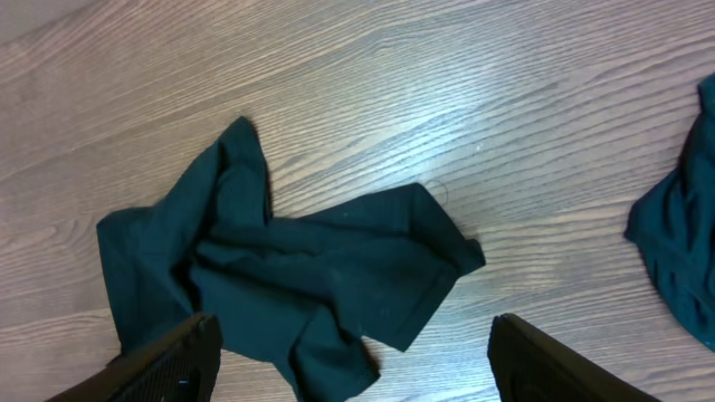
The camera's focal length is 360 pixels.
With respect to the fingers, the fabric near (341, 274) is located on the left.
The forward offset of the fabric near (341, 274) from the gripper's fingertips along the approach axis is 25.5 centimeters.
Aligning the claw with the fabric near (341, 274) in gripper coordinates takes 1.6 centimeters to the left and 16.8 centimeters down.
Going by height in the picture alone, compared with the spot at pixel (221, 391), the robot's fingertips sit higher.
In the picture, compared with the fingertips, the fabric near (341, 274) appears higher.
